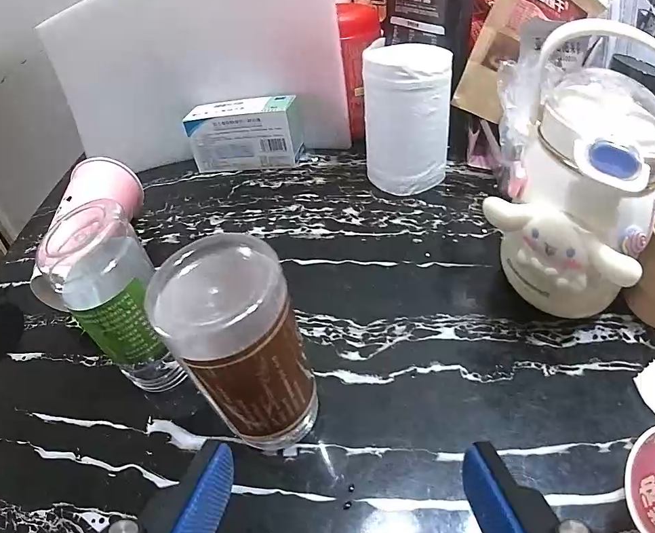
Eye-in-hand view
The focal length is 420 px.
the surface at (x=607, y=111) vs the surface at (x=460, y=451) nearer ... The surface at (x=607, y=111).
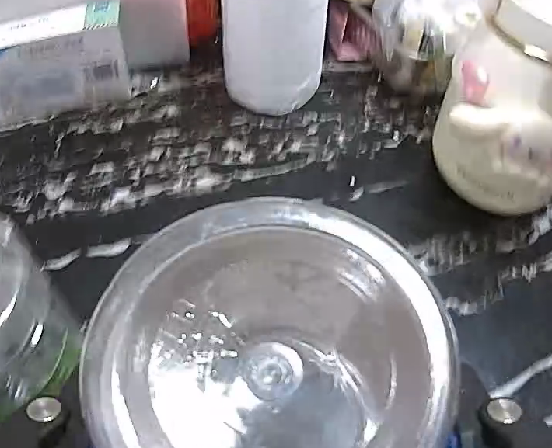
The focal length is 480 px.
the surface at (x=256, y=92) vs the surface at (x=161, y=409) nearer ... The surface at (x=161, y=409).
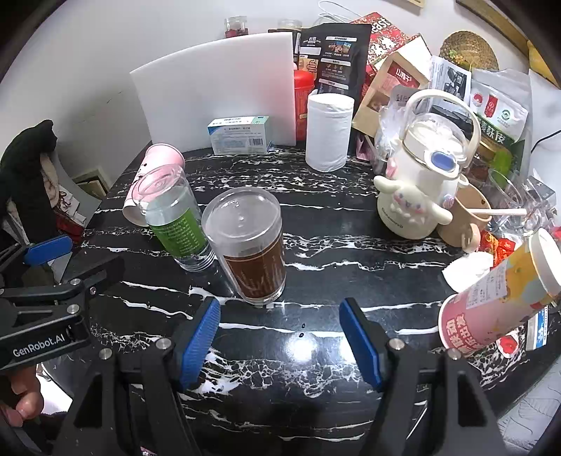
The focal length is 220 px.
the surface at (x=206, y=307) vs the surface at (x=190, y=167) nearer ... The surface at (x=206, y=307).
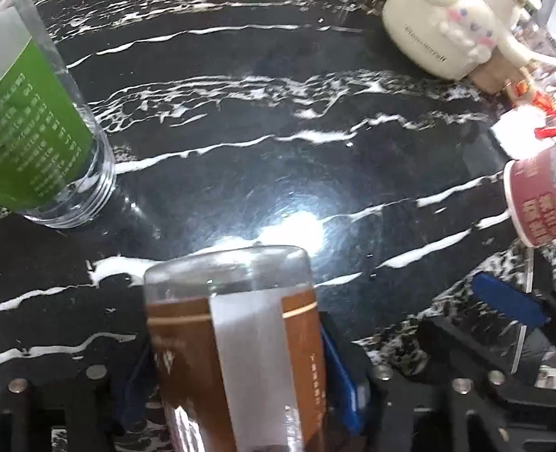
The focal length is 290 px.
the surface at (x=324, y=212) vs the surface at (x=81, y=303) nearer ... The surface at (x=81, y=303).
